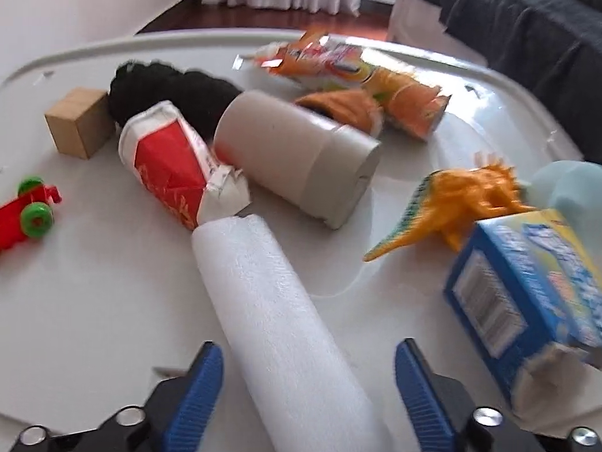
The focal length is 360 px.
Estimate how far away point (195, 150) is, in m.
0.16
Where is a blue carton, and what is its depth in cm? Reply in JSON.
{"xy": [530, 297], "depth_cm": 10.7}
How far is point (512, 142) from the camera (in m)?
0.26
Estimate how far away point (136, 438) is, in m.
0.07
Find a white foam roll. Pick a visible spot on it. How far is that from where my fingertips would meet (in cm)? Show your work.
Where the fingertips would meet: pixel (310, 355), depth ≈ 13.1 cm
White foam roll: pixel (332, 440), depth ≈ 10.1 cm
Forward = object depth - fingertip depth = 10.1 - 13.1 = -3.0 cm
Right of the fingertips ≈ 0.7 cm
Down from the fingertips ≈ 2.1 cm
Straight-line distance = sqrt(forward^2 + right^2 + down^2) = sqrt((-3.0)^2 + 0.7^2 + 2.1^2) = 3.7 cm
